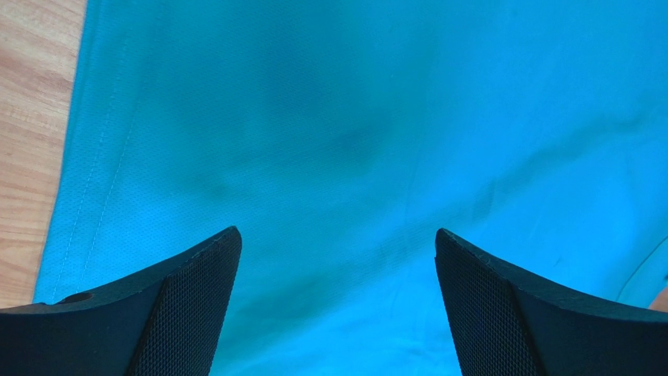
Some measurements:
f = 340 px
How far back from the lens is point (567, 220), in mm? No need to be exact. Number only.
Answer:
274
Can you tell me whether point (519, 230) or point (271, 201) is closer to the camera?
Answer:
point (271, 201)
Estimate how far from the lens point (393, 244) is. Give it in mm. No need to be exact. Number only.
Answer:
223
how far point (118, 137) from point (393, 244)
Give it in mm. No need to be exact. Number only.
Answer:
163
